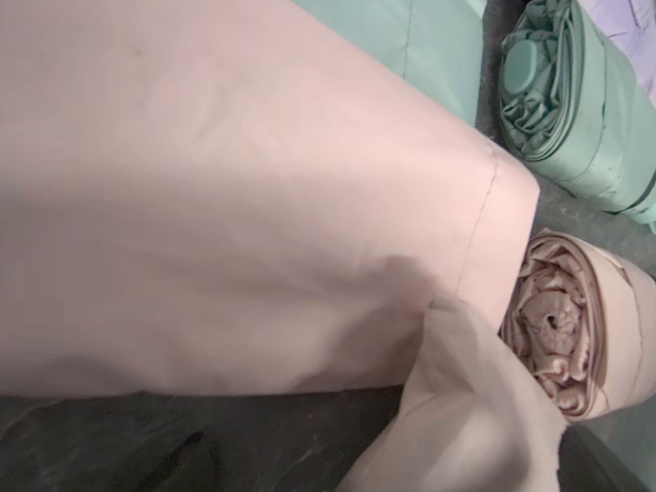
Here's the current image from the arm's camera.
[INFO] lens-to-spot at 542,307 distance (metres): 0.152
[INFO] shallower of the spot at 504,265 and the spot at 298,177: spot at 298,177
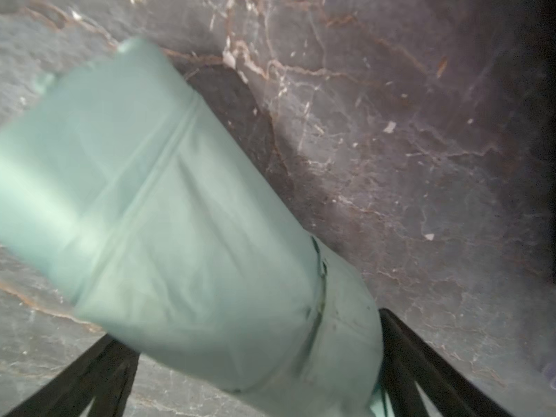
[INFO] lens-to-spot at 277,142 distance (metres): 0.089
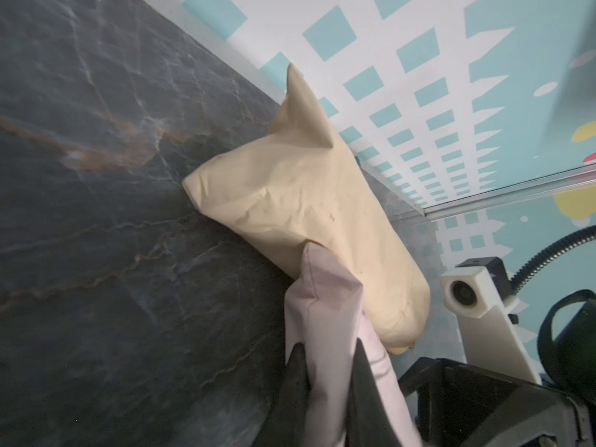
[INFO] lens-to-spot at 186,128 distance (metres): 0.110
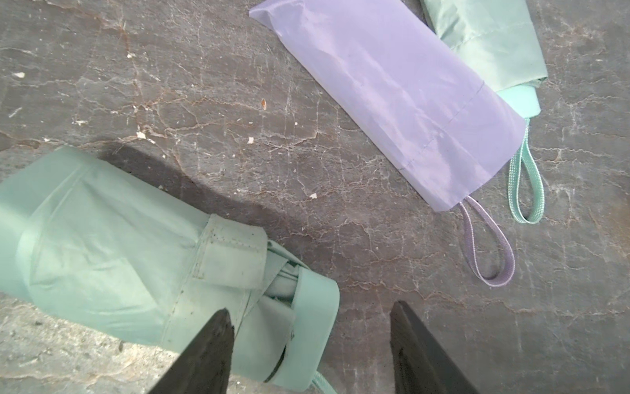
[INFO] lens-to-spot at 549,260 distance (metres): 0.214
